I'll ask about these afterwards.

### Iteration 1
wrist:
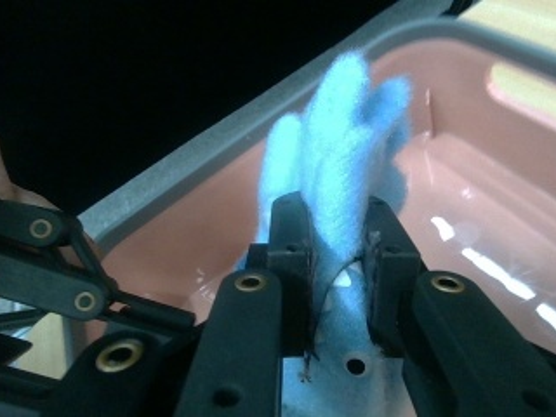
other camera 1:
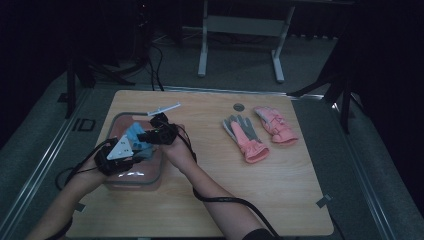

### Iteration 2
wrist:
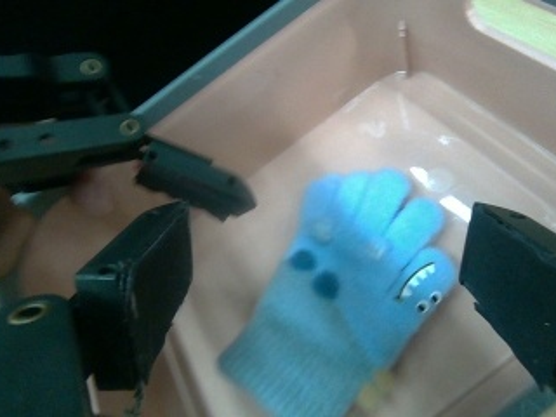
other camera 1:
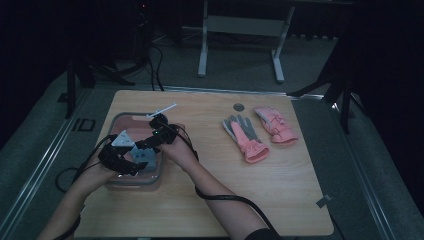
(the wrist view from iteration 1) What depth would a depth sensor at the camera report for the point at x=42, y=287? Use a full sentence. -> The camera depth at the point at x=42, y=287 is 9.8 centimeters.
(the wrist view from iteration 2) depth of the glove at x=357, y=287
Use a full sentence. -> The glove at x=357, y=287 appears at a camera distance of 17.7 centimeters.

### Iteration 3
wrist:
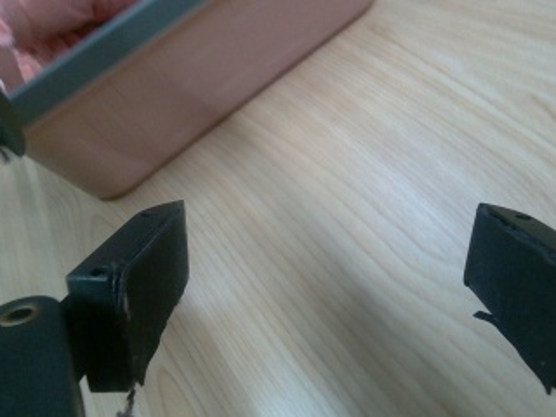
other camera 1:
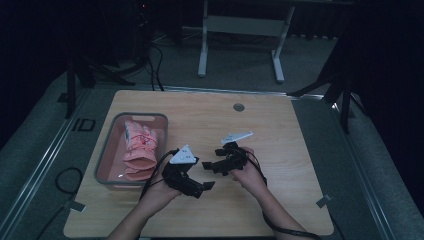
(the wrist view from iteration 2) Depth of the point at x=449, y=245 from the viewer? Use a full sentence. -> The estimated depth of the point at x=449, y=245 from the camera is 19.1 centimeters.
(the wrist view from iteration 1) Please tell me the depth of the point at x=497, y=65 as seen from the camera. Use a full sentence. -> The point at x=497, y=65 appears at a camera distance of 19.8 centimeters.
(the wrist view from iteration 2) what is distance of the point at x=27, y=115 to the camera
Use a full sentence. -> Along the camera's viewing axis, the point at x=27, y=115 is 12.5 centimeters out.
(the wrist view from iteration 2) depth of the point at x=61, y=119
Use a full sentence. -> The picture puts the point at x=61, y=119 at a depth of 13.1 centimeters.
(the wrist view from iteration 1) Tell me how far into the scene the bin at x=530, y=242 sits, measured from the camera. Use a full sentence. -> The z-distance from the camera to the bin at x=530, y=242 is 20.8 centimeters.
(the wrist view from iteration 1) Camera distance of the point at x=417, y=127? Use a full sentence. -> The point at x=417, y=127 is at a depth of 27.3 centimeters.
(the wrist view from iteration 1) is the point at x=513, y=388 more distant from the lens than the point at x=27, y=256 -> nope
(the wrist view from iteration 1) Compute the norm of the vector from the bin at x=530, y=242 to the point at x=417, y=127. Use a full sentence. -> The distance of the bin at x=530, y=242 from the point at x=417, y=127 is about 11.0 centimeters.
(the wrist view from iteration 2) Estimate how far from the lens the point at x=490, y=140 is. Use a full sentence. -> The depth of the point at x=490, y=140 is 20.9 centimeters.
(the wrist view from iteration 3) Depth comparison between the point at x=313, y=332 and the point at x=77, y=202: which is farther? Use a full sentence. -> As for the point at x=313, y=332 and the point at x=77, y=202, the farther away is the point at x=77, y=202.
